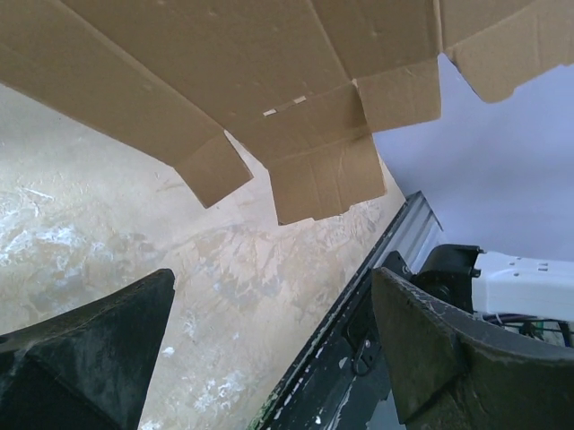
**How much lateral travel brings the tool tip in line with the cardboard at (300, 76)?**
right by 1.4 centimetres

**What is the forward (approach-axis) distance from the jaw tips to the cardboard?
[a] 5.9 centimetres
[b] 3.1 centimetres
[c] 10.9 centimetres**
[c]

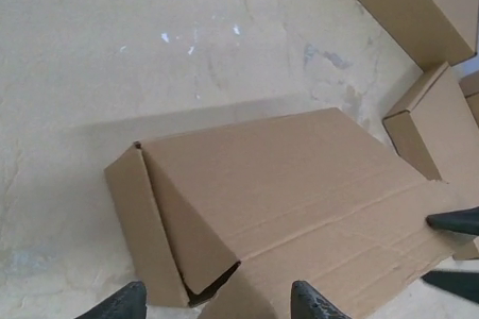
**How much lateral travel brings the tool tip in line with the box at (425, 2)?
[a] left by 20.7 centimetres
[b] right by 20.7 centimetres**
[b]

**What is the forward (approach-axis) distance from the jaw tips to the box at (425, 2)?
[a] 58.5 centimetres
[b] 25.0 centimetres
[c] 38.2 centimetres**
[c]

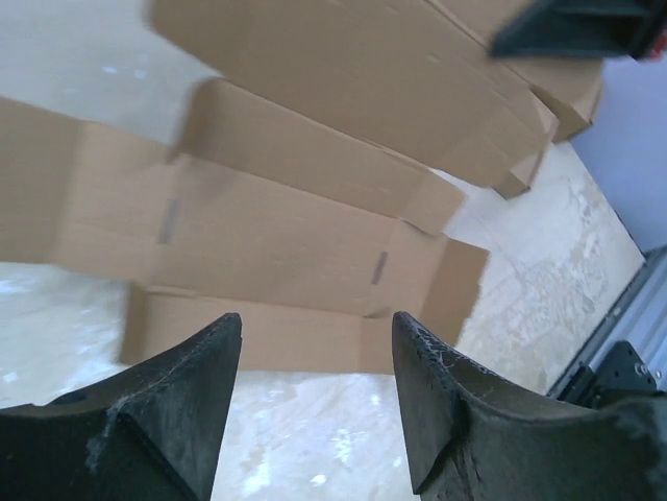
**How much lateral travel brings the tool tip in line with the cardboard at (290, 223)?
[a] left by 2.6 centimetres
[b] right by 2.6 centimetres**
[a]

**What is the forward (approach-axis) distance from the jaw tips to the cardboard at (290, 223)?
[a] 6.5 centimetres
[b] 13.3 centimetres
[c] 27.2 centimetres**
[b]

